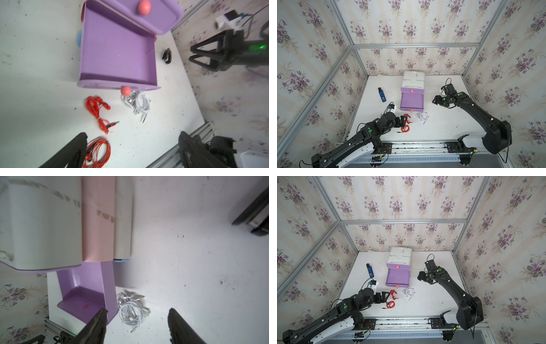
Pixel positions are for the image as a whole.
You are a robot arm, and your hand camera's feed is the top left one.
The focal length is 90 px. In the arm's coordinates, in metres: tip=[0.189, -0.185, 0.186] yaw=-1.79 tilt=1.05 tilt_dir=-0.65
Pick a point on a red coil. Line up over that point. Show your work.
Red coil: pixel (98, 152)
Spot straight below the gripper: (89, 133)
Offset right in the image ≈ 0.029 m
Offset up in the image ≈ -0.040 m
Image right, in the arm's axes = (cos(yaw), sin(yaw)) = (cos(-1.79), sin(-1.79)) = (-0.217, -0.976)
Image up, in the arm's axes = (-sin(yaw), cos(yaw)) = (0.976, -0.217)
Move = offset right * image right + offset up * image up = 0.029 * (-0.217, -0.976) + (-0.040) * (0.976, -0.217) = (-0.045, -0.020) m
Goal = tip + move = (0.189, -0.185) + (-0.045, -0.020) = (0.144, -0.205) m
Length of the move = sqrt((-0.045)^2 + (-0.020)^2) = 0.049 m
Lined up already (within 0.02 m)? 0.049 >= 0.02, so no
